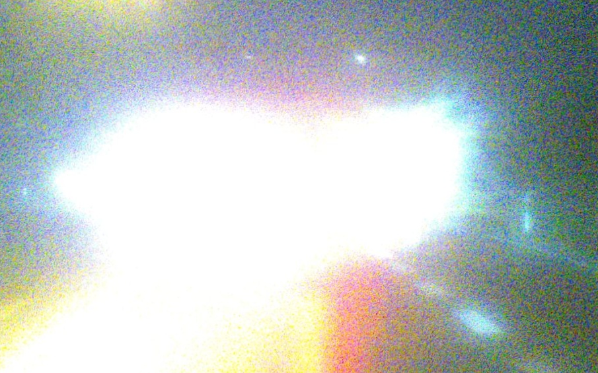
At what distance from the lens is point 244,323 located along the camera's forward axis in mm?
28402

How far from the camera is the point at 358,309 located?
93.5 feet

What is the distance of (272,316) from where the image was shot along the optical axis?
28439mm

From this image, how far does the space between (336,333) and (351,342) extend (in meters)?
0.22

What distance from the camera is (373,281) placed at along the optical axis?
28673 mm

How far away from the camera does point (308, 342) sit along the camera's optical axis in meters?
28.4

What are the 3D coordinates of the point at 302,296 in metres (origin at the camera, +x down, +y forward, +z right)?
(1.37, 28.45, 0.04)

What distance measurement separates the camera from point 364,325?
93.4 feet

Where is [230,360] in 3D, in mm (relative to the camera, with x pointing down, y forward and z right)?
(2178, 28568, -862)

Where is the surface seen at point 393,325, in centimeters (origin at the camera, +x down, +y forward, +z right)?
(175, 2856, 119)

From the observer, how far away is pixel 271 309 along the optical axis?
28.5 metres

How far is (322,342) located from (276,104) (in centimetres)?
304

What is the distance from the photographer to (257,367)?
28682 millimetres

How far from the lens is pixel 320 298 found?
28424 mm
